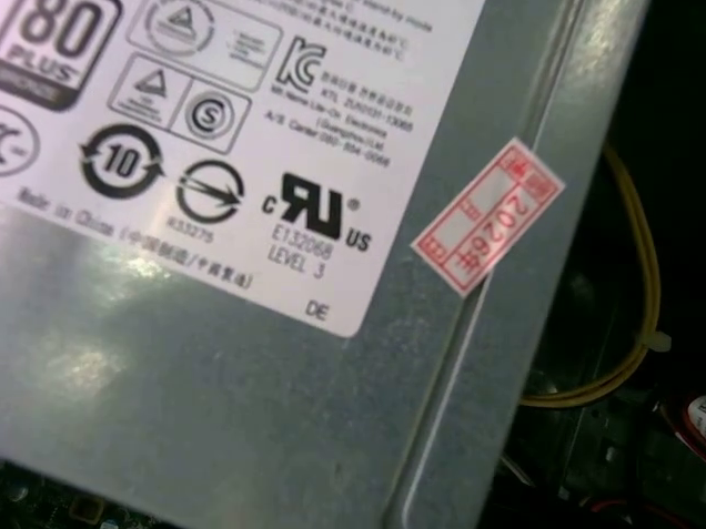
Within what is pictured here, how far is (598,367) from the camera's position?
195 millimetres

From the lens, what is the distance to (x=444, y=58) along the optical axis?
0.043m

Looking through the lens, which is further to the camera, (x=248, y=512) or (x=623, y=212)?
(x=623, y=212)

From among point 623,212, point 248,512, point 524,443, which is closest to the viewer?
point 248,512

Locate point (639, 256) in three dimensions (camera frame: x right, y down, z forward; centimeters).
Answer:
(7.5, -0.2, 11.4)

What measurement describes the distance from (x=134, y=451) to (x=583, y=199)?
0.047 m

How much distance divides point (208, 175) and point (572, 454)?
20.6 cm

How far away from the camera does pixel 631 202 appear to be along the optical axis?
0.113 metres

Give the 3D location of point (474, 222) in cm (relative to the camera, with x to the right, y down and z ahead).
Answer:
(1.1, -0.4, 4.1)

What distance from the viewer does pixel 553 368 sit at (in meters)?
0.198

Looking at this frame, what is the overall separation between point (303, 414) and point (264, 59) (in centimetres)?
3.3

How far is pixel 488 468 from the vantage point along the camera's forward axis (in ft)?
0.127

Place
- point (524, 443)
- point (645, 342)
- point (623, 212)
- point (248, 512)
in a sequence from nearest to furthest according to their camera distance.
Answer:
point (248, 512) → point (645, 342) → point (623, 212) → point (524, 443)

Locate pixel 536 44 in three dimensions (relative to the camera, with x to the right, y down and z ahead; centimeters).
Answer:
(1.9, -2.2, 4.4)

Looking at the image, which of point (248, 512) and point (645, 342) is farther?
point (645, 342)

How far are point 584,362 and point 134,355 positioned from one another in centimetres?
20.6

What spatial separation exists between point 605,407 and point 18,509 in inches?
9.45

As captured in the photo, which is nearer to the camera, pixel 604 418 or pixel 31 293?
pixel 31 293

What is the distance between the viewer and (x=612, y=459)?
0.189 meters

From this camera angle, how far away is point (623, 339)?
196 mm

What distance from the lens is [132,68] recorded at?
0.132 ft

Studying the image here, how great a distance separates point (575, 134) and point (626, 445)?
7.85 inches

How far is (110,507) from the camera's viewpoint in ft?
0.529
